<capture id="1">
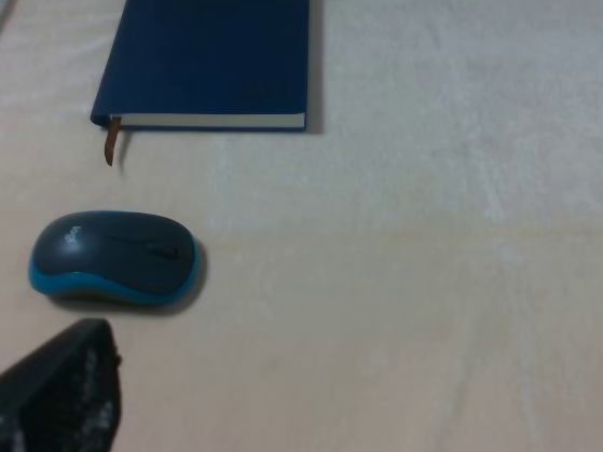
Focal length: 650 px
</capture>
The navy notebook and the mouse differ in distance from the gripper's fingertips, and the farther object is the navy notebook.
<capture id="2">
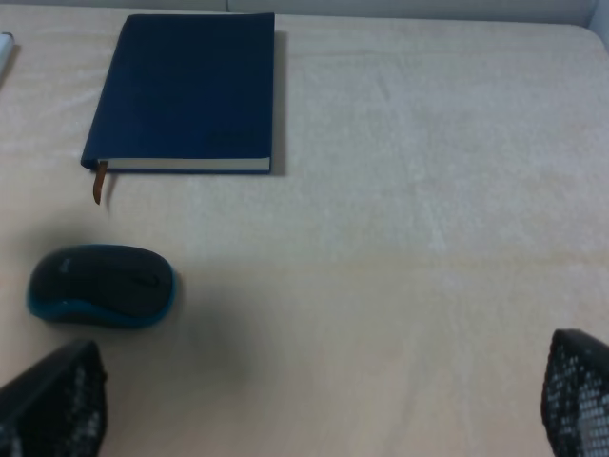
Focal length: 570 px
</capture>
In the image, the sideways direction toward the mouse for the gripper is left.
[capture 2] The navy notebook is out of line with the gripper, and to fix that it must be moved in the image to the right.
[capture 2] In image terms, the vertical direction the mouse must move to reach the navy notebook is up.
